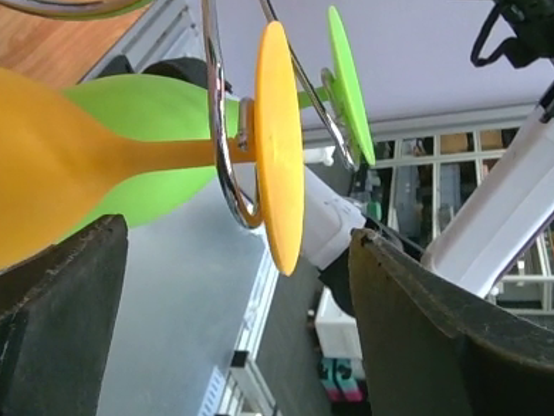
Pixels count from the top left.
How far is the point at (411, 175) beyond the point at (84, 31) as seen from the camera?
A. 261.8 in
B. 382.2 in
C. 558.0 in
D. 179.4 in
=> D.
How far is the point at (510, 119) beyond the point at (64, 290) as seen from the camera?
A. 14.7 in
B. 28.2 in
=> B.
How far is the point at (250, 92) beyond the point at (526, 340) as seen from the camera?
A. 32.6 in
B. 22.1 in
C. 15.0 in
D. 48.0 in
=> A.
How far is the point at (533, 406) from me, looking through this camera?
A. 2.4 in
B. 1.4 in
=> A.
